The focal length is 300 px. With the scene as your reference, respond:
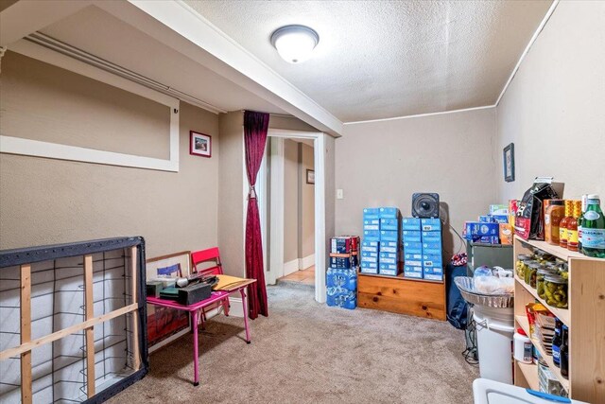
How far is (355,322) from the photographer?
298cm

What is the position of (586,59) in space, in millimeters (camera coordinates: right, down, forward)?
(1180, -593, 1231)

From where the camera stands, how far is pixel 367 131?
3.75m

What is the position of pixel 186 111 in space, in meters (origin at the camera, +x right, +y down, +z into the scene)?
(-1.12, -0.88, 2.87)

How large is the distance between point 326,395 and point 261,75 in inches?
87.3

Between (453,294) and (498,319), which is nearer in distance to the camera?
(498,319)

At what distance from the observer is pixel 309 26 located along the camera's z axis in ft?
5.71

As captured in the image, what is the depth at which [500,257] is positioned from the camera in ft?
7.38

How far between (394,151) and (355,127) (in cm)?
59

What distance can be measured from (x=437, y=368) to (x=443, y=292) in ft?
3.35

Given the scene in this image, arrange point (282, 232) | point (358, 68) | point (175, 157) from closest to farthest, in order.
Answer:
point (358, 68) < point (175, 157) < point (282, 232)

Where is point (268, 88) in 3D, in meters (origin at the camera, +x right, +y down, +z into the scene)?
(-0.26, -0.87, 2.29)

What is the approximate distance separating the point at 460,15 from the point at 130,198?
8.36 feet

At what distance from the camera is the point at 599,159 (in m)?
1.16

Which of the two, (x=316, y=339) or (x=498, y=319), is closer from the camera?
(x=498, y=319)

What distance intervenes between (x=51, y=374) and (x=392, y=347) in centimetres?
236

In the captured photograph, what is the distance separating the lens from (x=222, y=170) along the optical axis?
326cm

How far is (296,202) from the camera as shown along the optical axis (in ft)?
16.3

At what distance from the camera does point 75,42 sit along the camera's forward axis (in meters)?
1.83

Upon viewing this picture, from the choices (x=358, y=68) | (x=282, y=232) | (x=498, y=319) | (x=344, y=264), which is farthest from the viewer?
(x=282, y=232)

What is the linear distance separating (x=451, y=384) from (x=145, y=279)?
2.21 metres

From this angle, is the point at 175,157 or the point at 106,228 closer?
the point at 106,228

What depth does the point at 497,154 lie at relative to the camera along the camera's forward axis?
121 inches
